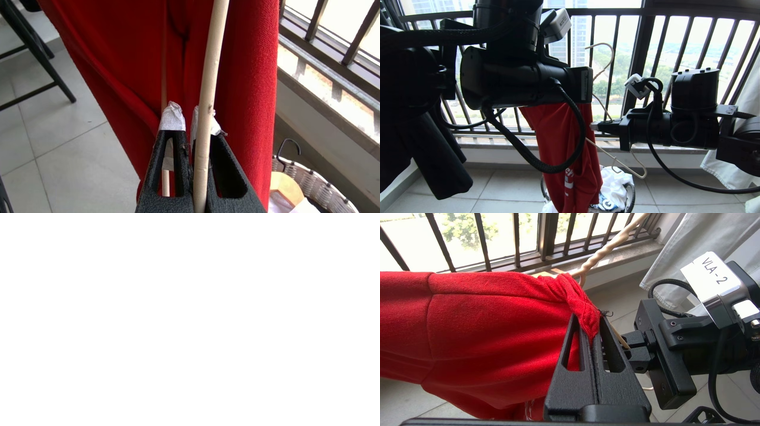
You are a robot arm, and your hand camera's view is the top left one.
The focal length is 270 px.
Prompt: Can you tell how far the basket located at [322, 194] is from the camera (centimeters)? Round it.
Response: 57

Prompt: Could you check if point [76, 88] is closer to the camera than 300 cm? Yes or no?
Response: yes

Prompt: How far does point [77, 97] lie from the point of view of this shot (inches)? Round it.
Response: 48

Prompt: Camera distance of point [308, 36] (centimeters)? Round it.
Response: 82

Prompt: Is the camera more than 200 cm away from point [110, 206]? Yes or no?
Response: no

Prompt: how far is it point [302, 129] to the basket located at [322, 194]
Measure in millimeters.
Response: 357

